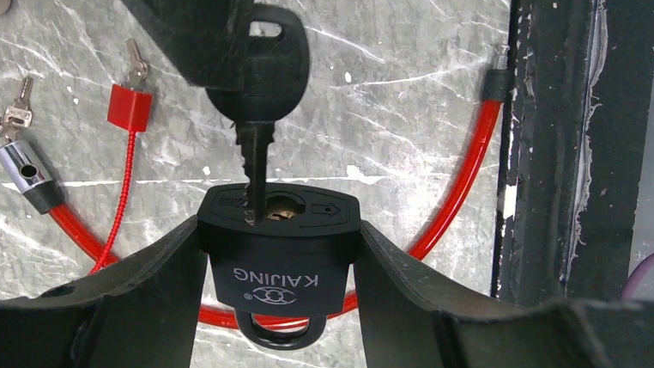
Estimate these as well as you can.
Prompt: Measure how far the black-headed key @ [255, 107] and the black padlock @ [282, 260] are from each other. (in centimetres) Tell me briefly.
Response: Measured point to point, the black-headed key @ [255, 107] and the black padlock @ [282, 260] are 5.5 centimetres apart.

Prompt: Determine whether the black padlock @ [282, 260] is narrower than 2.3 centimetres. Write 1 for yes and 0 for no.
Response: 0

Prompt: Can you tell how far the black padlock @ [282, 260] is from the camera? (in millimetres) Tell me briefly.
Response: The z-distance from the camera to the black padlock @ [282, 260] is 125 millimetres.

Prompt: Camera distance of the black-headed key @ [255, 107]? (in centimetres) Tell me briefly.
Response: From where the picture was taken, the black-headed key @ [255, 107] is about 9.3 centimetres away.

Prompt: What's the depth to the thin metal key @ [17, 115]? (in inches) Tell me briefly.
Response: From where the picture was taken, the thin metal key @ [17, 115] is about 11.9 inches away.

